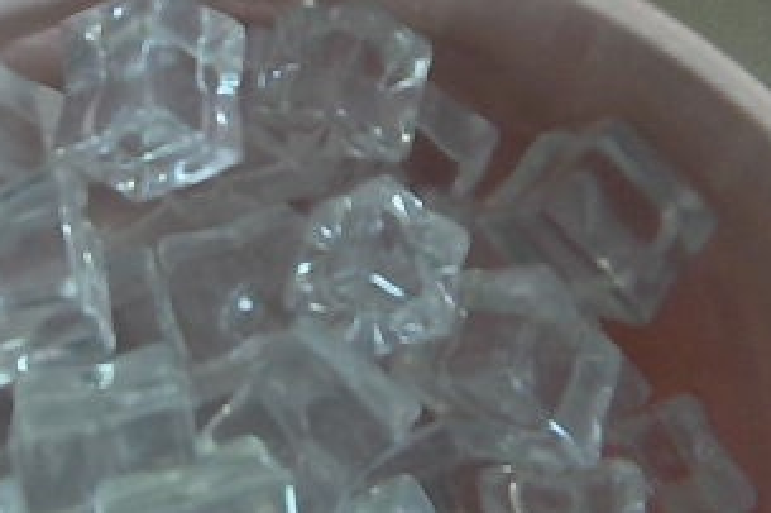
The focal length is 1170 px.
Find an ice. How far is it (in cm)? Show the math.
Pixel: (152, 56)
Edge pixels: (68, 91), (237, 95)
Span in pixels = √((237 - 68)² + (95 - 91)²) = 169 px
Physical span ≈ 2.5 cm
Distance = focal length · physical span / span in pixels = 1170 · 2.5 / 169 = 17.3 cm
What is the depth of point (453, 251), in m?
0.17
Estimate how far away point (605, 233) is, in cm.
16.8
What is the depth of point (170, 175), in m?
0.17
